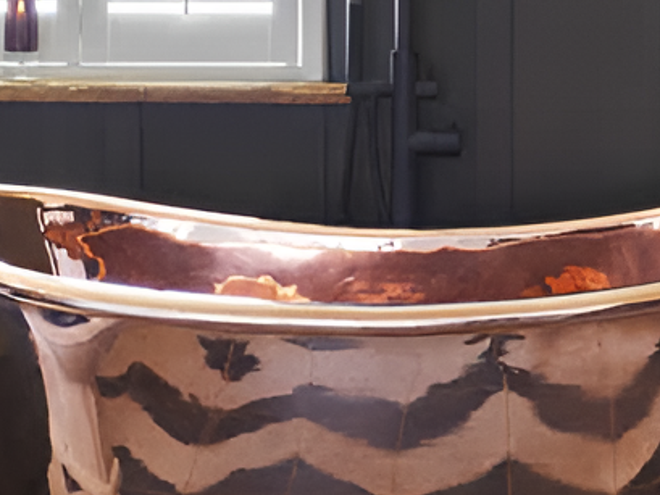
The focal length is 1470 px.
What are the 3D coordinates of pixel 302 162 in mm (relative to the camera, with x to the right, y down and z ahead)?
(-54, -176, 3070)

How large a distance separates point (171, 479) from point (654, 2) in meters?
1.58

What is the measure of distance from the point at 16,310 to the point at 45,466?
219mm

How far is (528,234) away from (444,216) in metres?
0.39

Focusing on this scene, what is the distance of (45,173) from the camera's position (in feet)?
10.2

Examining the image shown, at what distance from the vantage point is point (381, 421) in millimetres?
1959

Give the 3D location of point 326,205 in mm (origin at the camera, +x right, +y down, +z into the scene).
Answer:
(-5, -86, 3069)

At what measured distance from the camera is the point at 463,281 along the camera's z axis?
2.70m

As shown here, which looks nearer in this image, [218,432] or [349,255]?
[218,432]

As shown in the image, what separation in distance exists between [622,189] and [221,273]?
2.85 feet

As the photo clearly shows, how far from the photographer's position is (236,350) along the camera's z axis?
1.95 meters

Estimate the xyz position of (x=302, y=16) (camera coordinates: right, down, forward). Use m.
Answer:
(-0.06, -0.49, 3.18)

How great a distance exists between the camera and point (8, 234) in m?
2.69

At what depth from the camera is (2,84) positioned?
9.98 ft

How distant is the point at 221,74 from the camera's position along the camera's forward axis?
3193 millimetres

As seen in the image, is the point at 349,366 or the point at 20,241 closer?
the point at 349,366

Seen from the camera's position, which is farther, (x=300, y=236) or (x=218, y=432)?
(x=300, y=236)

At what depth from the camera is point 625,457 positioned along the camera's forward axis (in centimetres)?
193

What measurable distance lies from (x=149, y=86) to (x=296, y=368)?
1.22 meters

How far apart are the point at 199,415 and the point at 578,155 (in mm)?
1334

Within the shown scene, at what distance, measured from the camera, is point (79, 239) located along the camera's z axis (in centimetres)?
274
